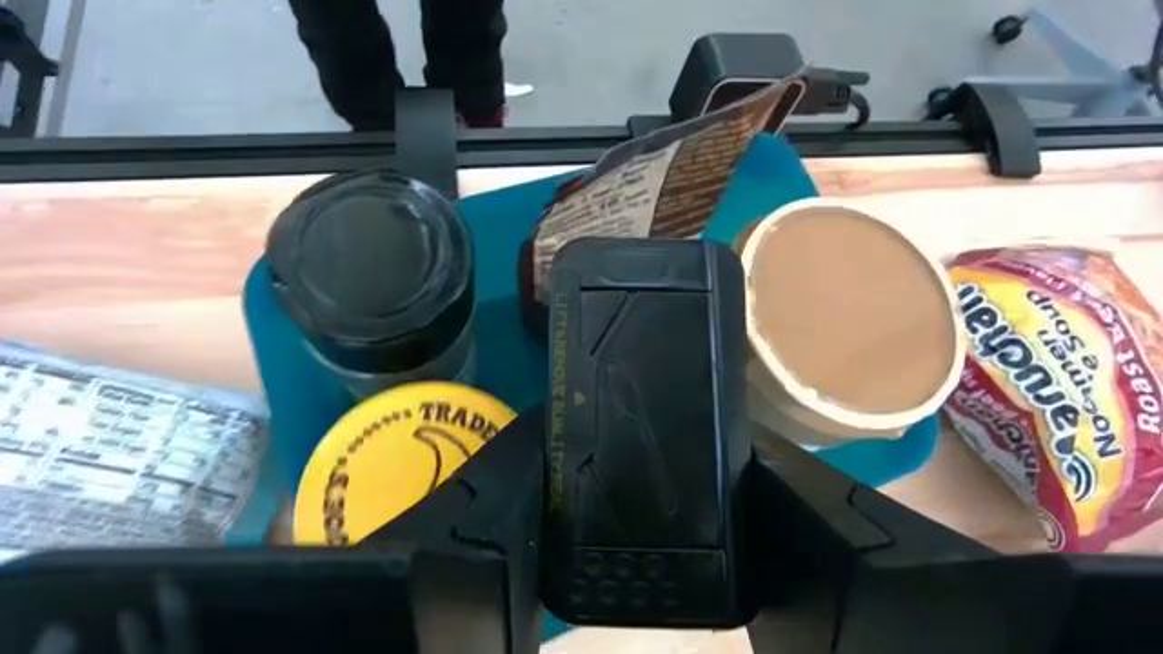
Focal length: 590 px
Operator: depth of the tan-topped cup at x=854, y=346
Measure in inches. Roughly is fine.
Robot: It's about 5 inches away.
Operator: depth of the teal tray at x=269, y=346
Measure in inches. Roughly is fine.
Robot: It's about 6 inches away.
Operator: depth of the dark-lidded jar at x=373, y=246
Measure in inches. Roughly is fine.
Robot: It's about 5 inches away.
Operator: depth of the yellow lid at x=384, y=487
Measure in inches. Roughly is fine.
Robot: It's about 4 inches away.
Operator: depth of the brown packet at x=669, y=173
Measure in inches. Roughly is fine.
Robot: It's about 6 inches away.
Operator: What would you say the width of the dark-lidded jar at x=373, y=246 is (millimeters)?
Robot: 41 millimeters, roughly.
